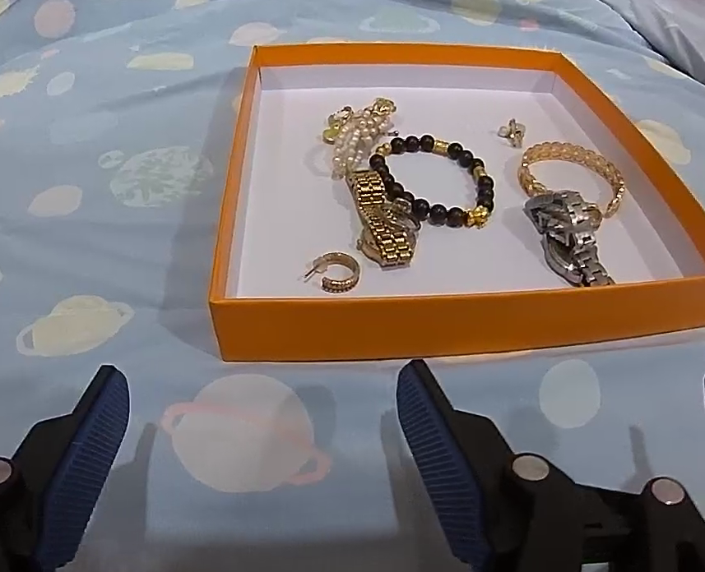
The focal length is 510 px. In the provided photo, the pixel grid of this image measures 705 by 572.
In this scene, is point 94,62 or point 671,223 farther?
point 94,62

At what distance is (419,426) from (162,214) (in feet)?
0.517

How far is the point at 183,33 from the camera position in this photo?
357 mm

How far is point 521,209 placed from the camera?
228mm

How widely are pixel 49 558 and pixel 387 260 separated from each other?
0.157 m

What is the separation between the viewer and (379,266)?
0.200 metres

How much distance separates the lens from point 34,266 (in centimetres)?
18.6

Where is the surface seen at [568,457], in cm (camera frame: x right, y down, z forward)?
(7.0, 5.5, 14.6)

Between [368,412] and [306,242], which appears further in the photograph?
[306,242]

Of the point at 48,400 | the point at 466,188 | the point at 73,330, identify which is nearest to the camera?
the point at 48,400

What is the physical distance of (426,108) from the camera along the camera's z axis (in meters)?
0.288

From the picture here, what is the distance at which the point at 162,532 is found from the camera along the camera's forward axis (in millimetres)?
123

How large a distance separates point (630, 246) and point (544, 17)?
0.306 meters

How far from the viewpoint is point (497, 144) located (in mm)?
266

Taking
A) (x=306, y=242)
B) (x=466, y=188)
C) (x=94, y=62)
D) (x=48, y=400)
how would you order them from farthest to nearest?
(x=94, y=62), (x=466, y=188), (x=306, y=242), (x=48, y=400)

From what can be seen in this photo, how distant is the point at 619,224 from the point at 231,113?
219 millimetres

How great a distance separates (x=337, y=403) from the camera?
0.156 m

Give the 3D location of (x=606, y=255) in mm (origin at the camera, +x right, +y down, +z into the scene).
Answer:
(116, -11, 211)

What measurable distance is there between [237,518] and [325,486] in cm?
2.6

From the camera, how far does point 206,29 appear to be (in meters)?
0.361

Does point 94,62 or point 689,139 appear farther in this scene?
point 94,62

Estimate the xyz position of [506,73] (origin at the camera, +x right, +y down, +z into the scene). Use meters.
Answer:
(0.106, -0.135, 0.305)

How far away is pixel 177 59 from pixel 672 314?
34.5 cm
